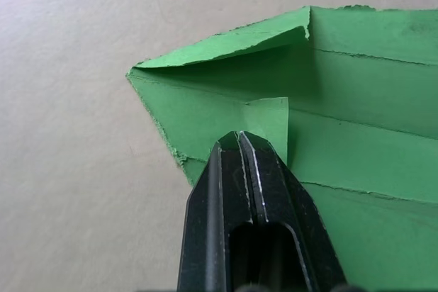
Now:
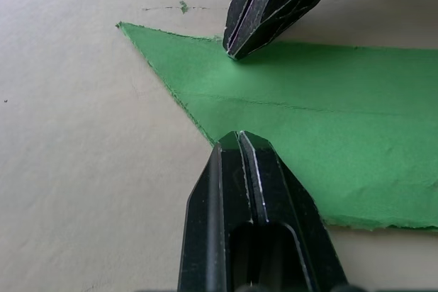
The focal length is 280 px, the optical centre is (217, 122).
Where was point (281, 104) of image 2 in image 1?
hidden
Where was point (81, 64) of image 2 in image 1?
[71, 115]
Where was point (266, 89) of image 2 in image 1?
hidden
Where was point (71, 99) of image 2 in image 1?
[55, 157]
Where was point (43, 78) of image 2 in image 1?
[24, 129]
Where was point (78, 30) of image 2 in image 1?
[72, 77]
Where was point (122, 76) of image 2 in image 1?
[118, 134]
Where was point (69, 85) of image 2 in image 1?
[54, 140]
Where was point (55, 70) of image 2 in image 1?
[40, 121]
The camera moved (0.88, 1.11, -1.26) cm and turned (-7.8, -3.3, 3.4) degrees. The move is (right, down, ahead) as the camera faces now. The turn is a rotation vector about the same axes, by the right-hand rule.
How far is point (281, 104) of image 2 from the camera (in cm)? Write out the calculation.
Same point in image 1: hidden, so can't triangulate
Estimated depth ≈ 10.9 cm
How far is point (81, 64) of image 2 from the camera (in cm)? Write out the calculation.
Same point in image 1: (71, 115)
Lens distortion: small
Without the rotation = (71, 115) rotated by (7.8, 3.3, -3.4) degrees = (88, 85)
Parallax in y = 85 - 64 = 21 px
Pixels from centre = 85 - 122 = -37 px
Depth = (focal length * move down - pixels from centre * move ahead) / parallax = (280 * 1.11 - (-37) * (-1.26)) / 21 = (310.8 - 46.62) / 21 = 264.18 / 21 = 12.6 cm
